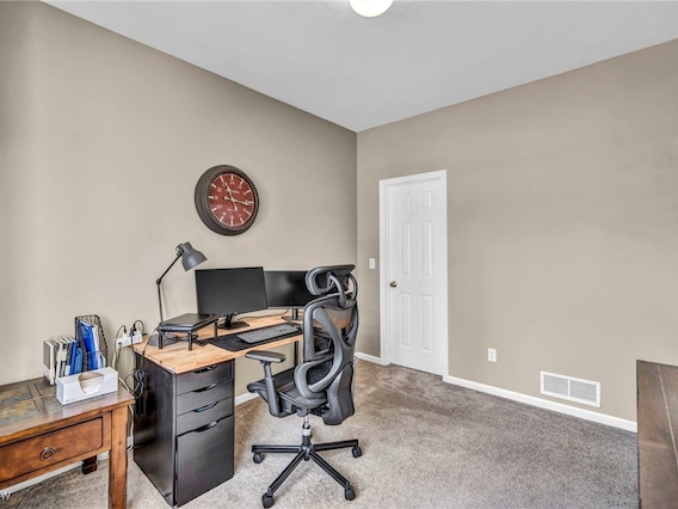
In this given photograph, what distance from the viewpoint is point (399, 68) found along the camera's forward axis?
2723 mm

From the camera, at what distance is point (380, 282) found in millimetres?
3985

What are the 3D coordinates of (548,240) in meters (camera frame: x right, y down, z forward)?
(1.70, -0.11, 2.93)

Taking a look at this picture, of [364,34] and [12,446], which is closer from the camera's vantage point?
[12,446]

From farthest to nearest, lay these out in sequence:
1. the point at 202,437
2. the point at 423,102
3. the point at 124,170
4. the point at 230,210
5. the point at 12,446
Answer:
the point at 423,102
the point at 230,210
the point at 124,170
the point at 202,437
the point at 12,446

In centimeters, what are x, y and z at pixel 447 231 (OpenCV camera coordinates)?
(105, -23, 347)

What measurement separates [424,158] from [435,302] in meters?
1.47

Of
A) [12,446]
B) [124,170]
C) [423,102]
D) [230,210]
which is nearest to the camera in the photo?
[12,446]

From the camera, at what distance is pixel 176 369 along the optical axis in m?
1.72

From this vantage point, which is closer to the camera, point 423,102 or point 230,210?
point 230,210

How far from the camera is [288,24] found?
217 cm

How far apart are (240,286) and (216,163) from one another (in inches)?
39.1

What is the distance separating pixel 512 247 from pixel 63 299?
10.8 feet

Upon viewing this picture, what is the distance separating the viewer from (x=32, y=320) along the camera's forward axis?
186 cm

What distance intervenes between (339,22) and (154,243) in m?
1.85

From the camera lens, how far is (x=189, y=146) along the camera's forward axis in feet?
8.42

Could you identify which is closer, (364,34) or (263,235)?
(364,34)

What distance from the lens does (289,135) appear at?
3.35m

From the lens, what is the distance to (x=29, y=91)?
1.86 meters

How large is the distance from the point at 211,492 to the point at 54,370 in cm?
104

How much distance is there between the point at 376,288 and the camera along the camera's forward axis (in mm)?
4033

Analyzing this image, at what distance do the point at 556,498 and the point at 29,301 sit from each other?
298cm

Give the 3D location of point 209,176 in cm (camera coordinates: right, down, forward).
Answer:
(-98, -59, 264)
